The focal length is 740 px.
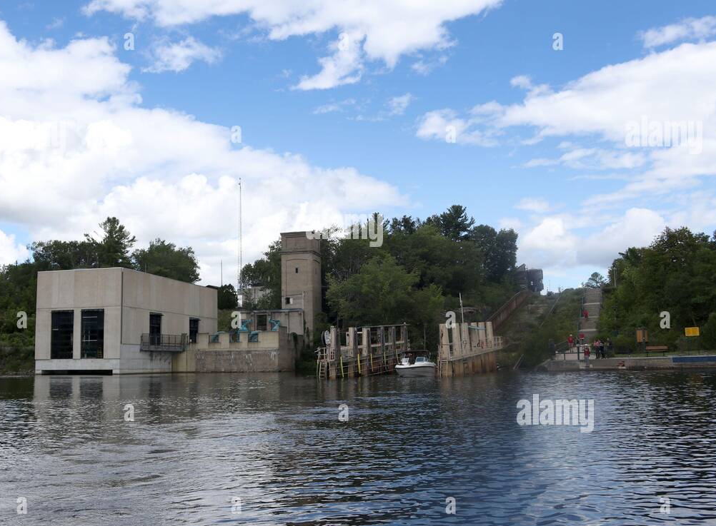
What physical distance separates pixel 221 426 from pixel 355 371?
39.2 m

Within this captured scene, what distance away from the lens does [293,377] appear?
6506 centimetres

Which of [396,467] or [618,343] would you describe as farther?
[618,343]

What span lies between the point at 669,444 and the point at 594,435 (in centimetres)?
218

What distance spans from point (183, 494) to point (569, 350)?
56.8 meters

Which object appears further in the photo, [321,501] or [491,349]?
[491,349]

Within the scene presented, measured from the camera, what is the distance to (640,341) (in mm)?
60791

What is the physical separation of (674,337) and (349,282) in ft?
105

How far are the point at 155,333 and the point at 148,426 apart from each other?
181 ft

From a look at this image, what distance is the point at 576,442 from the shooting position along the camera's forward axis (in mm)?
18252

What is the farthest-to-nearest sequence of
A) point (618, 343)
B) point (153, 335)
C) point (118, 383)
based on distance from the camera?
1. point (153, 335)
2. point (618, 343)
3. point (118, 383)

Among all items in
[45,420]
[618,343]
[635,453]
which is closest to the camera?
[635,453]

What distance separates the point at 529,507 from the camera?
1155 centimetres

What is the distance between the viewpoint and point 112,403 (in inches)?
1331

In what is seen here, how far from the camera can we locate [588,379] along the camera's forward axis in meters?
45.0

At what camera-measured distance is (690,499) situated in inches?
470

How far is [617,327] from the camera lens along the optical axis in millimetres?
70413

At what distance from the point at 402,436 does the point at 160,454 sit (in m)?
6.49

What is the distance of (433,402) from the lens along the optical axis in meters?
31.1

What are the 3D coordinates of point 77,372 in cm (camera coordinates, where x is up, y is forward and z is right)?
(-1084, 7334, -2782)

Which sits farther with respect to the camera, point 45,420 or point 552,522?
point 45,420

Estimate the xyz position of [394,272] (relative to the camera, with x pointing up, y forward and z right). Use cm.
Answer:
(-107, 7909, 389)

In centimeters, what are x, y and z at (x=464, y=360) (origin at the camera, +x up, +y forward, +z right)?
(-761, 5805, 824)
